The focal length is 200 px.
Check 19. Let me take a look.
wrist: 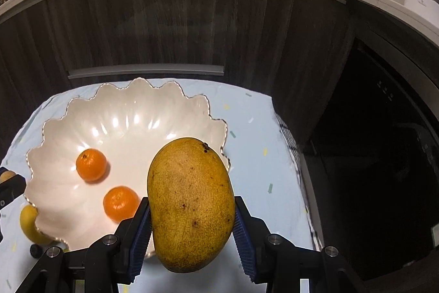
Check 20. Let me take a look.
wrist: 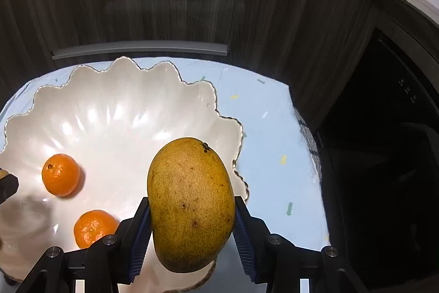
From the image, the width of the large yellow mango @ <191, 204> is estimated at 0.044 m.
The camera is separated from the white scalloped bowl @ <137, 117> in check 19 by 0.328 m.
